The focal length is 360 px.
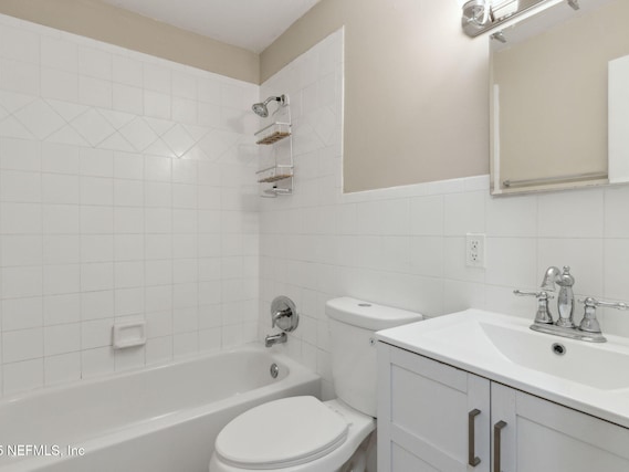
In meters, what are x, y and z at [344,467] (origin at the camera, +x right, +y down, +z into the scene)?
(0.12, 0.92, 1.42)

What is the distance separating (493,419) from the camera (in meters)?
0.73

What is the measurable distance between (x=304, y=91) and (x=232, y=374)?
5.95 ft

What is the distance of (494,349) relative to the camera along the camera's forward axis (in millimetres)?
1031

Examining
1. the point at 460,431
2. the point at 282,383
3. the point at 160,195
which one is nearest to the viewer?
the point at 460,431

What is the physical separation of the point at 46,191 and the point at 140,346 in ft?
3.18

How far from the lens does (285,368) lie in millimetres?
2036

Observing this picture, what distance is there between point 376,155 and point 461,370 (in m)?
1.05

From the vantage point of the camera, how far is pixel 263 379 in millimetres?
2246

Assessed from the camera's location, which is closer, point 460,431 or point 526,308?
point 460,431

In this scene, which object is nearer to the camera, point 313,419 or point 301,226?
point 313,419

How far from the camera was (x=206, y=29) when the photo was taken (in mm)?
2214

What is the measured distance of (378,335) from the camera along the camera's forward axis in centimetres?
101

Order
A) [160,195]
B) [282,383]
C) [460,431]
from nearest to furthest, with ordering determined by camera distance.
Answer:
[460,431]
[282,383]
[160,195]

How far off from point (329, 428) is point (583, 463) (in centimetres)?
84

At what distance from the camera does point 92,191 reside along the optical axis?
6.35 feet

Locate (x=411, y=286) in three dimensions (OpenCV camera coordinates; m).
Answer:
(0.39, 0.21, 1.43)

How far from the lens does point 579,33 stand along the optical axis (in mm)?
980

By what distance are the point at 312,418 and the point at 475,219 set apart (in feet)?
3.09

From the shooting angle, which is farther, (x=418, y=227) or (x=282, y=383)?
(x=282, y=383)

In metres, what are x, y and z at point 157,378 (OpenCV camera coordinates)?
(-0.90, 0.82, 2.05)

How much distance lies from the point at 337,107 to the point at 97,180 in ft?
4.45

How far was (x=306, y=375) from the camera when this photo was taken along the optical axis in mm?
1882
